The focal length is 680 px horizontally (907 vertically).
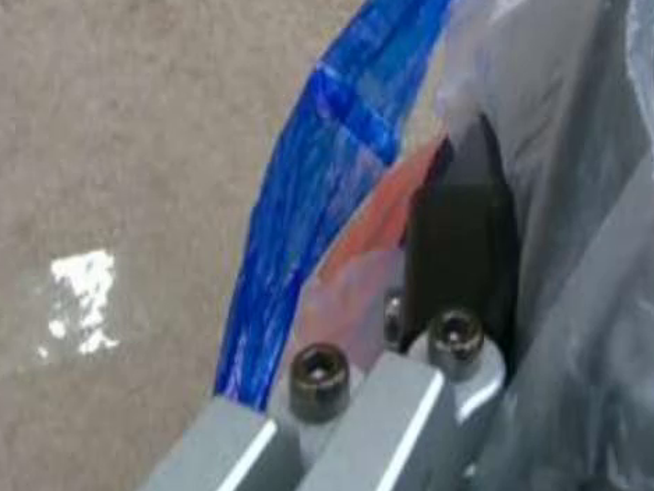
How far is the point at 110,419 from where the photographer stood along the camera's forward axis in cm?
39.2

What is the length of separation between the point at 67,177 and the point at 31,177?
1.8cm

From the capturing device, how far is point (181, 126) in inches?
16.74

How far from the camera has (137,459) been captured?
38.8 cm

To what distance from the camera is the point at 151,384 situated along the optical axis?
0.40 meters

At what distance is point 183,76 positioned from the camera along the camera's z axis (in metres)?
0.43

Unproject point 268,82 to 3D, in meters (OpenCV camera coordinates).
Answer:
(-0.035, -0.077, 0.436)

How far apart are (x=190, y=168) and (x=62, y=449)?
130 mm

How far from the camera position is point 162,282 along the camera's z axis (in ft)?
1.33

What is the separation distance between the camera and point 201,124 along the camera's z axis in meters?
0.43

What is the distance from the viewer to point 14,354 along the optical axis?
0.39 m

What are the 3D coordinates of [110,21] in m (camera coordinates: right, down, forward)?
(-0.128, -0.103, 0.434)

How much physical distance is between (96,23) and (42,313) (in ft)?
0.43

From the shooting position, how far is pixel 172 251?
41.0 centimetres

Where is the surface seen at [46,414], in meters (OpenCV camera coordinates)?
(-0.142, 0.064, 0.390)

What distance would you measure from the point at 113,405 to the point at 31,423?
0.04 metres
